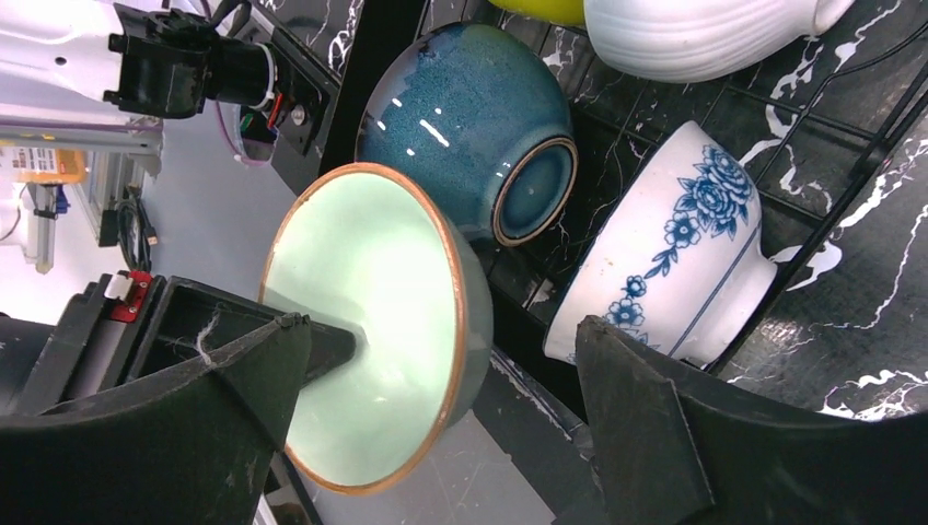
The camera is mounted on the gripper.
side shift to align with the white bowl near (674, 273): 78 millimetres right
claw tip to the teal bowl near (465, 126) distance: 95 millimetres
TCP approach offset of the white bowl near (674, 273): 17 millimetres
